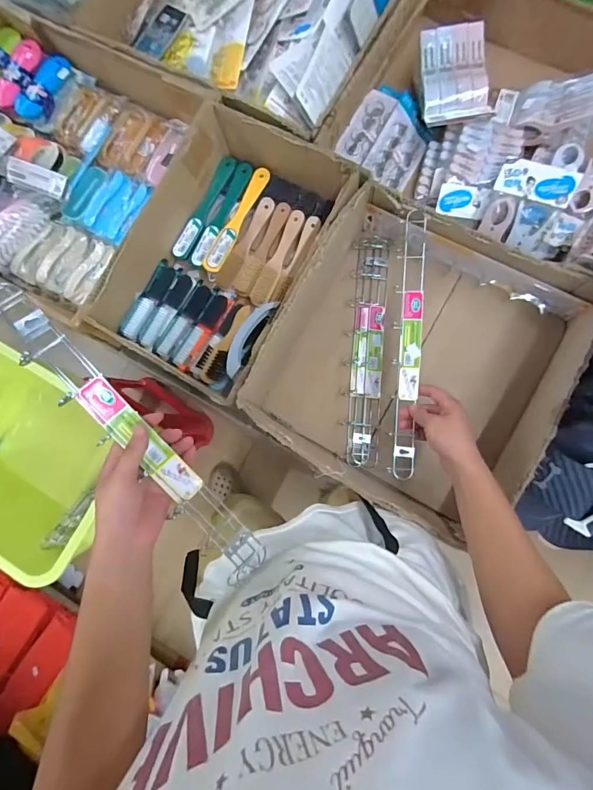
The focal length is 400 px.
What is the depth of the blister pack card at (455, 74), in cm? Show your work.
Opposite edges: (455, 24), (455, 122)
Real size ≈ 18.0 cm
Size in the image = 122 − 24 = 98 px
Depth = focal length × real size / size in the image = 400 × 18.0 / 98 = 73.5 cm
